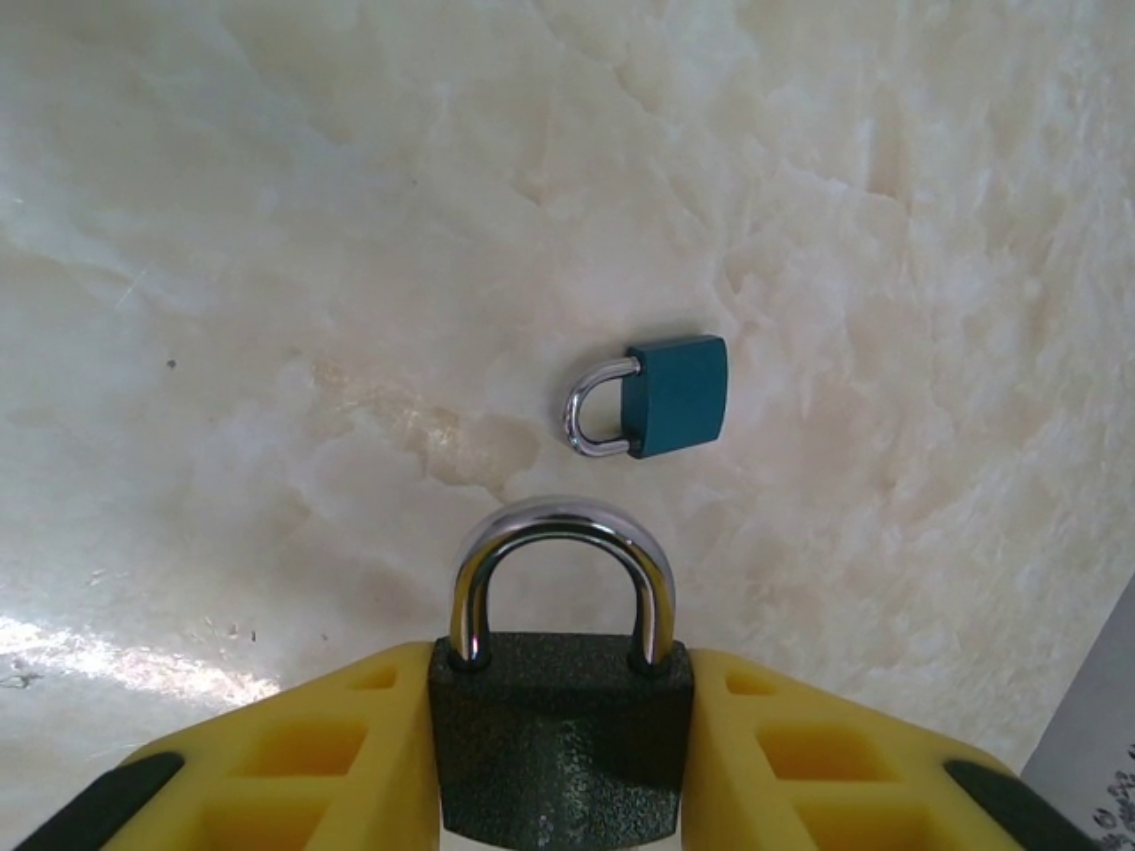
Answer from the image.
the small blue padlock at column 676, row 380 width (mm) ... 36
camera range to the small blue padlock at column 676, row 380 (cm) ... 22.6
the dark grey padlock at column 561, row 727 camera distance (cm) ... 8.3
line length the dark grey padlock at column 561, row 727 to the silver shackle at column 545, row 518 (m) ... 0.025
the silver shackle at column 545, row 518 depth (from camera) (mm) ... 83
